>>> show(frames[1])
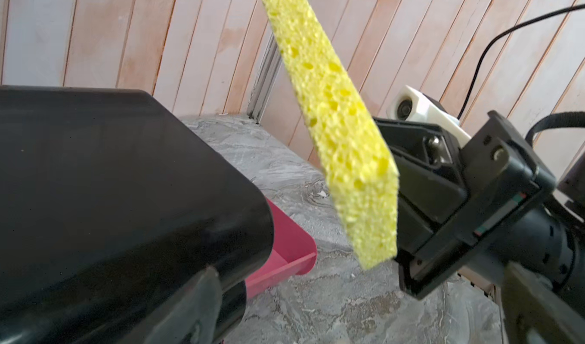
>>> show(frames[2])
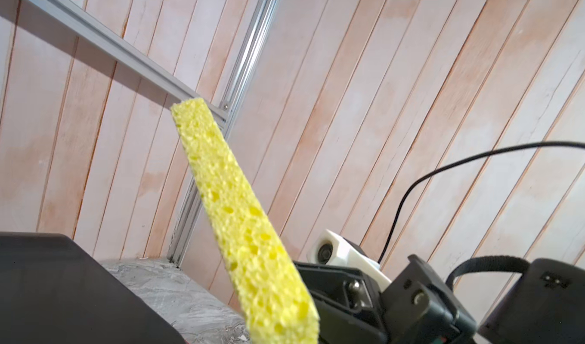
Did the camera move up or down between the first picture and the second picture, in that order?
up
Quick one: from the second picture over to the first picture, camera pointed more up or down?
down
